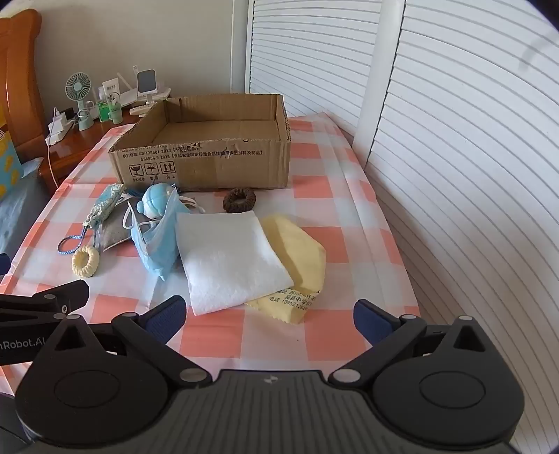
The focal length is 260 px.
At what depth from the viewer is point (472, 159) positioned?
0.899 ft

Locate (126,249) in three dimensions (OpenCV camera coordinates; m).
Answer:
(-0.181, 0.011, 0.291)

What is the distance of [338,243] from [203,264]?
158mm

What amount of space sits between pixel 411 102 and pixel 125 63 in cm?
102.6

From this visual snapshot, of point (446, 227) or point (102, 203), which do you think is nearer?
point (102, 203)

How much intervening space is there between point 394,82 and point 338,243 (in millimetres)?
306

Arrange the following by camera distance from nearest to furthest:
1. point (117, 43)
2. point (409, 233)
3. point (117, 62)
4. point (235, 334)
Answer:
point (235, 334), point (409, 233), point (117, 43), point (117, 62)

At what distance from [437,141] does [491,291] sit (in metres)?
0.246

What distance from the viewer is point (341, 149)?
47.5 centimetres

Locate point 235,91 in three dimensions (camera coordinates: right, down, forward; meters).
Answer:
(-0.163, -0.674, 1.039)

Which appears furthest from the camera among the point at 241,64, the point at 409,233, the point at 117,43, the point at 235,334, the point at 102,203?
the point at 241,64

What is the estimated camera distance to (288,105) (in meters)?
0.773

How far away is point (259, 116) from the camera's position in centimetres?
51.9

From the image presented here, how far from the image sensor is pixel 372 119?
1.410 feet

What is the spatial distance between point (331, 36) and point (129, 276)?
64.4 centimetres

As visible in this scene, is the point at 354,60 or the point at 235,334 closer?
the point at 235,334

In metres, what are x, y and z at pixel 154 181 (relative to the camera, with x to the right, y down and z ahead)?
(-0.169, -0.086, 0.344)

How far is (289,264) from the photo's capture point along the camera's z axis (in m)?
0.269

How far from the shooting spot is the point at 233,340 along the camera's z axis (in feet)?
0.728

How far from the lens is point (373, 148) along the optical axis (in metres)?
0.461

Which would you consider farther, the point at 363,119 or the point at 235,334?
the point at 363,119

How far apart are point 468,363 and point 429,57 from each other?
1.372ft

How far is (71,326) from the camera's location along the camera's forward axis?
0.065 m
